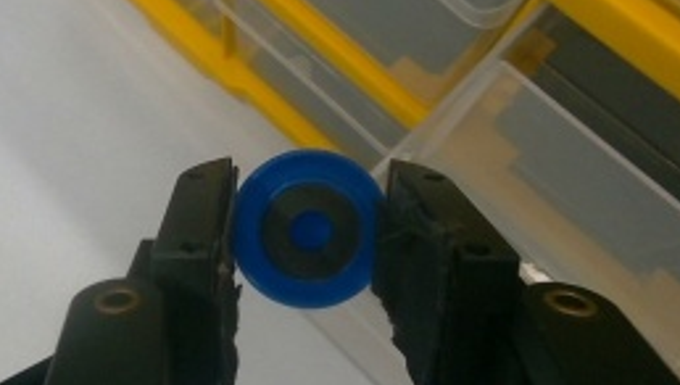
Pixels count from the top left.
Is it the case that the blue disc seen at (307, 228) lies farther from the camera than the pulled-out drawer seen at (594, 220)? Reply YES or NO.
NO

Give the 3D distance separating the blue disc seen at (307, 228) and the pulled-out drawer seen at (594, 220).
~14.9 cm

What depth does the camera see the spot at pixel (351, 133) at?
~29.2 cm

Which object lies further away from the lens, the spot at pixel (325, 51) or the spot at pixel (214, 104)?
The spot at pixel (214, 104)

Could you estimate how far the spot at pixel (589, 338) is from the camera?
~6.9 cm

